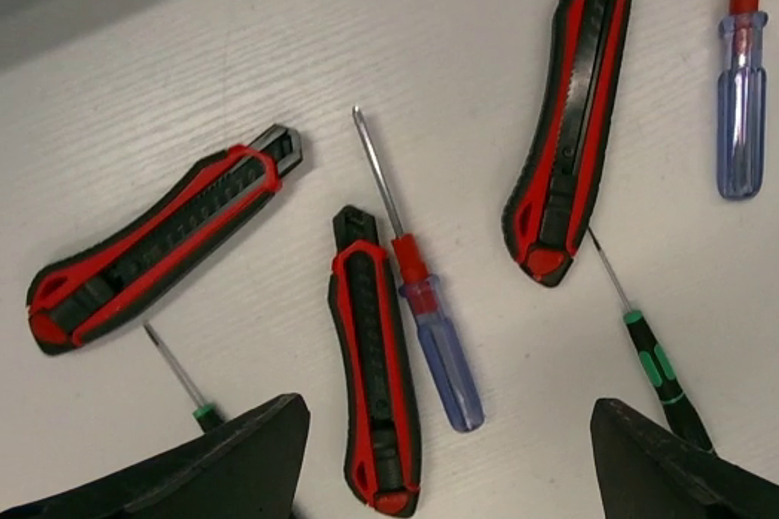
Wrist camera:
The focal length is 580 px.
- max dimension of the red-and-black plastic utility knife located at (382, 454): 15.3 cm
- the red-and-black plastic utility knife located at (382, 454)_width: 3.0 cm
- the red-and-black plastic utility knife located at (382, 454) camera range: 28.9 cm
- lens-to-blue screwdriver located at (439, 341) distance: 28.4 cm
